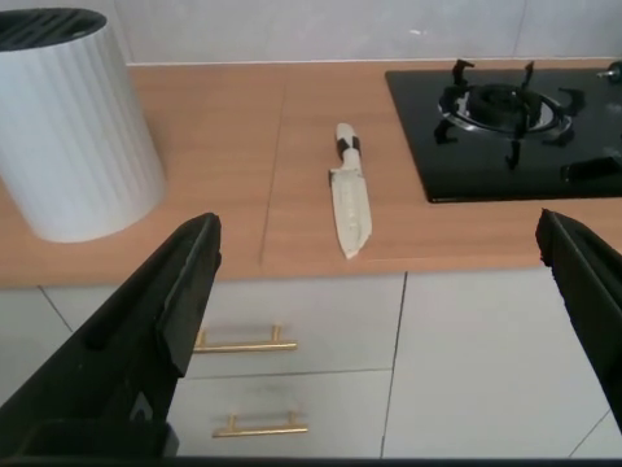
Along the viewing direction, how far away is the spot at column 489, row 247 (inches)? A rough figure will do. Answer: 19 inches.
Let me know the depth of the spot at column 115, row 183. Use inches. A rough figure will do. Answer: 19 inches.
Next: the spot at column 333, row 319 or the spot at column 372, row 74, which is closer to the camera? Answer: The spot at column 333, row 319.
Of the spot at column 202, row 97 and the spot at column 46, row 336, which lies nearer to the camera? Answer: The spot at column 46, row 336.
What's the z-distance of the spot at column 241, row 27 from the camera (inches)? A rough figure will do. Answer: 34 inches.
Estimate how far the spot at column 489, row 247 lies from the spot at column 115, row 183 in the physical scene. Use inches. A rough figure will do. Answer: 16 inches.
